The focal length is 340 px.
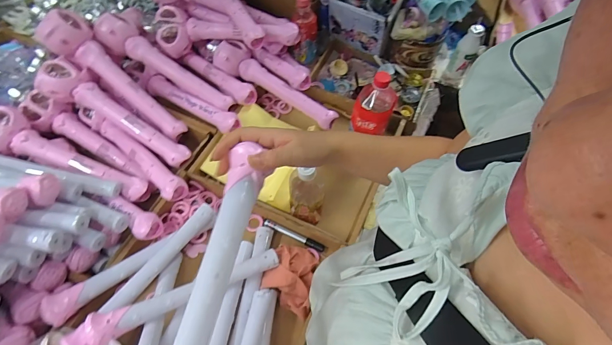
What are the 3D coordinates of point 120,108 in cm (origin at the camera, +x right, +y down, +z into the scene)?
(-38.9, -13.3, 70.5)

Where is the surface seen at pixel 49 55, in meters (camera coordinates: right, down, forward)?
(-0.530, -0.242, 0.697)

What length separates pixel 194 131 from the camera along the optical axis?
77.3cm

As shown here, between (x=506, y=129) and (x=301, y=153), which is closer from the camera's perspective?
(x=506, y=129)

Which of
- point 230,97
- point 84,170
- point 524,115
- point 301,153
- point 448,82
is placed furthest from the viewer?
point 448,82

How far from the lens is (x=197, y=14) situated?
32.34 inches

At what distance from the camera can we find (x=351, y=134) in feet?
1.37

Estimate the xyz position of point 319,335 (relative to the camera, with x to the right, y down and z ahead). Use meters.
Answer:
(0.015, 0.185, 0.383)

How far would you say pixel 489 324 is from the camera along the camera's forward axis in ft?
0.53

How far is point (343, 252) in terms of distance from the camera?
0.42 meters

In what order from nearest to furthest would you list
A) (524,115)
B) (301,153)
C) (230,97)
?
(524,115)
(301,153)
(230,97)

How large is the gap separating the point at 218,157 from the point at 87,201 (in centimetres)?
39.7

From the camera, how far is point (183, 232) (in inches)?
24.68

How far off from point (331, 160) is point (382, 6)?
1.792ft

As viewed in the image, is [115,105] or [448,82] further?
[448,82]

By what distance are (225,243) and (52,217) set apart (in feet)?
1.32

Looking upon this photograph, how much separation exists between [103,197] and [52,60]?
0.29 m

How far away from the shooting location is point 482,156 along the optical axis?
0.23 meters

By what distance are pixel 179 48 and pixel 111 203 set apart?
1.287 ft

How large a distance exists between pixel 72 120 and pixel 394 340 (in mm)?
769

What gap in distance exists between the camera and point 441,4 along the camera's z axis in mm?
779

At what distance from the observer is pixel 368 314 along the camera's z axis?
0.902ft

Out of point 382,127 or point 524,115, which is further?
point 382,127
